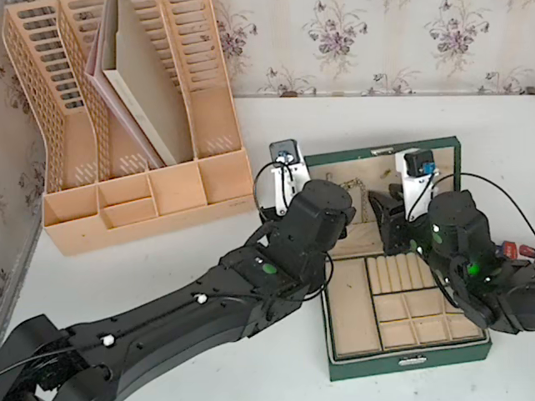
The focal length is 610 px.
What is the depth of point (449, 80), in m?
1.250
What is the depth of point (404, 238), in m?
0.815
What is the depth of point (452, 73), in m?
1.238
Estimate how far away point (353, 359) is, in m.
0.828
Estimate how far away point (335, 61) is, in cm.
121.4
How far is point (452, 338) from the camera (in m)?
0.857
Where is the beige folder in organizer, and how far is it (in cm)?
(133, 62), 101.4 cm
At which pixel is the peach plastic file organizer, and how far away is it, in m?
(121, 95), 0.877 m
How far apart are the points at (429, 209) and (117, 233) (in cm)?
53.8
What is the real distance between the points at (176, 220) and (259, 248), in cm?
38.0
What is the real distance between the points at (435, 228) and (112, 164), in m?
0.668
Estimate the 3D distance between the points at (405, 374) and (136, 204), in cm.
49.9
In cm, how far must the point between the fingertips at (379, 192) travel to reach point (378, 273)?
12.5
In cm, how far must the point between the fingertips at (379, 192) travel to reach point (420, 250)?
14.2
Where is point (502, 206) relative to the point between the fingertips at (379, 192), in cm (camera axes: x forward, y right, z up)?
-8.7, 16.1, -1.3
